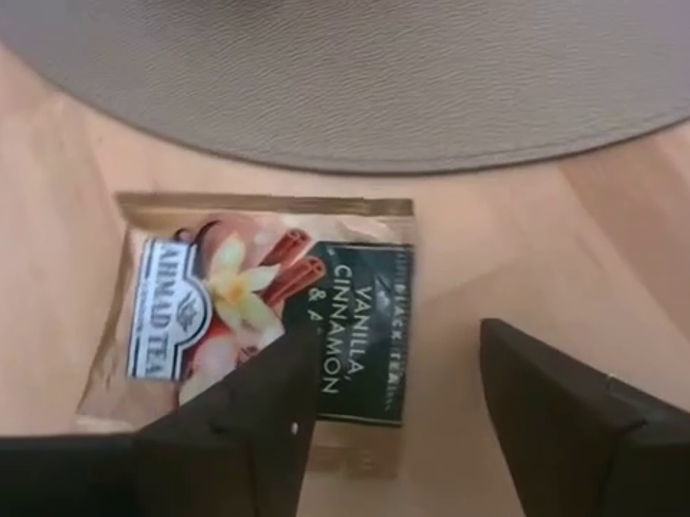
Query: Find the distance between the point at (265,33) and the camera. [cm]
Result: 12.4 centimetres
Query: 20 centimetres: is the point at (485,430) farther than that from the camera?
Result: nope
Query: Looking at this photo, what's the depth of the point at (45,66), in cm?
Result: 13.1 centimetres
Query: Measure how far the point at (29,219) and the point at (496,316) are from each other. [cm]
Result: 11.9 centimetres
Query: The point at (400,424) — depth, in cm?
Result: 9.9 centimetres
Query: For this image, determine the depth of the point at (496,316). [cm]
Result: 10.2 centimetres
